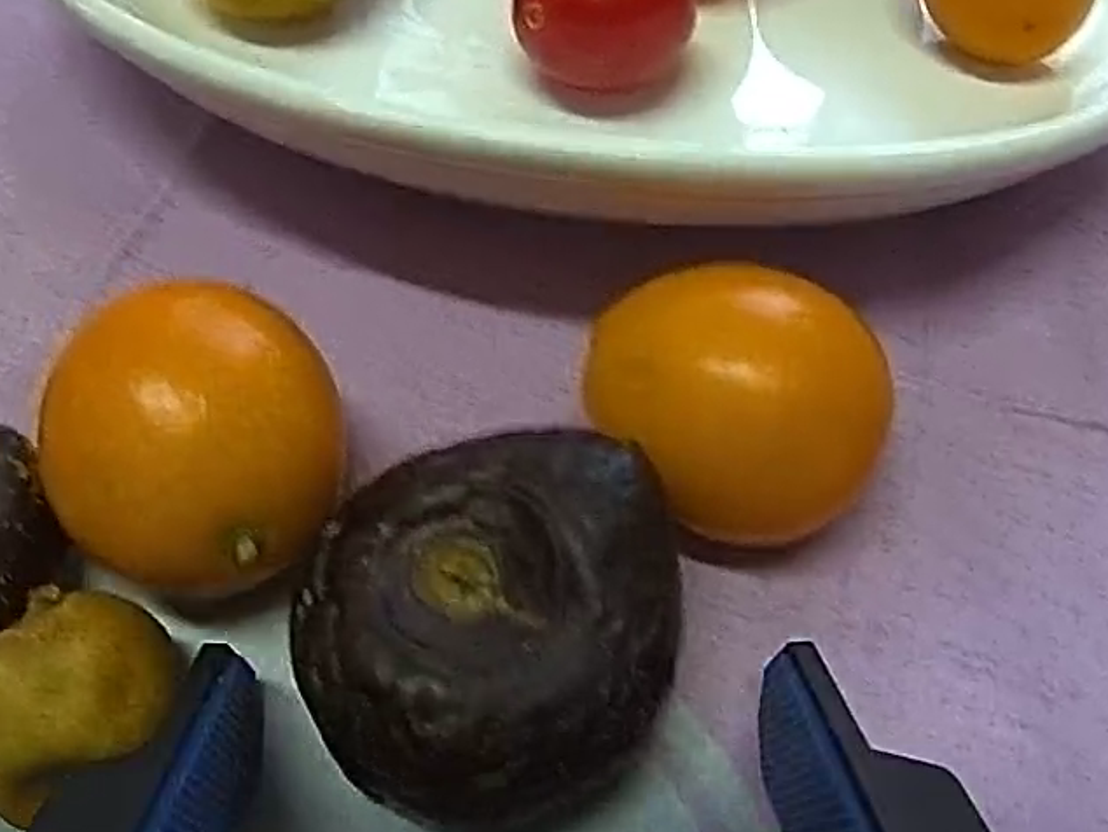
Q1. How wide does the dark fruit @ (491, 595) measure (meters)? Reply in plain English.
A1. Side to side, the width of the dark fruit @ (491, 595) is about 0.042 meters.

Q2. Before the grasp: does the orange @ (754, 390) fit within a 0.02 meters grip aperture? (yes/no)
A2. no

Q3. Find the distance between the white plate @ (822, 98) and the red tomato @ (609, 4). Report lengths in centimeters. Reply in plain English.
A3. The Euclidean distance from the white plate @ (822, 98) to the red tomato @ (609, 4) measures 4.8 centimeters.

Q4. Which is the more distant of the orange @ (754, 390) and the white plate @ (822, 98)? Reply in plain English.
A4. Of the orange @ (754, 390) and the white plate @ (822, 98), the one with the larger depth is the white plate.

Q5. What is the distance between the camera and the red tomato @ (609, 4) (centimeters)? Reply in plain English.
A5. In this image, the depth of the red tomato @ (609, 4) is roughly 16.2 centimeters.

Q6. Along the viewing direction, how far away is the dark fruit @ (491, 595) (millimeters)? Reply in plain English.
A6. The estimated depth of the dark fruit @ (491, 595) from the camera is 110 millimeters.

